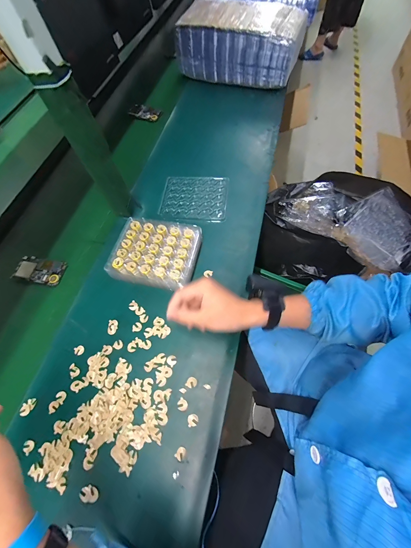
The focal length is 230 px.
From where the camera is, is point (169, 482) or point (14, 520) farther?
point (169, 482)

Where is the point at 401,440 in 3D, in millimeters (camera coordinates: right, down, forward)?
(181, 155, 215)

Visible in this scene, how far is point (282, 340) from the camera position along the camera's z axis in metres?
0.543

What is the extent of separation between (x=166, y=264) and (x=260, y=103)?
0.683m

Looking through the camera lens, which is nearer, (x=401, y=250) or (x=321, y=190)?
(x=401, y=250)

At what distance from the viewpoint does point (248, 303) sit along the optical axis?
0.377 m

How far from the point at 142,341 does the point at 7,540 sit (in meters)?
0.269

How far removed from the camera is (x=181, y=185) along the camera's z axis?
24.57 inches

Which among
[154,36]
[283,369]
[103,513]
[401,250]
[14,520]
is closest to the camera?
[14,520]

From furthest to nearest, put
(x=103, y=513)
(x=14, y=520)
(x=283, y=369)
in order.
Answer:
(x=283, y=369), (x=103, y=513), (x=14, y=520)

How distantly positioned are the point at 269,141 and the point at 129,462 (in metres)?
0.820

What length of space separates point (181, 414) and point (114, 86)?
1355mm

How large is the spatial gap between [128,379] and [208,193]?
463 mm

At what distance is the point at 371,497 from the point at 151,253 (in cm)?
45.3

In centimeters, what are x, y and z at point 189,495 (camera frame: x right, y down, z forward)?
(-2.4, 32.4, 33.9)

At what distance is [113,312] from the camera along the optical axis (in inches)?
18.89

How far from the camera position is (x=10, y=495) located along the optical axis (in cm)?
22.8

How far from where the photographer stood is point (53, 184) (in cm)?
70.7

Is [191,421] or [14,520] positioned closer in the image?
[14,520]

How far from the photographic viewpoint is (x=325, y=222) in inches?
25.24

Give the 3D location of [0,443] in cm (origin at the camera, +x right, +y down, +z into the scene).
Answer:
(-22.2, 18.3, 25.2)

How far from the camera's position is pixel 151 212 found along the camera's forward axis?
0.585 metres

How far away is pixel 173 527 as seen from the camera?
0.327m
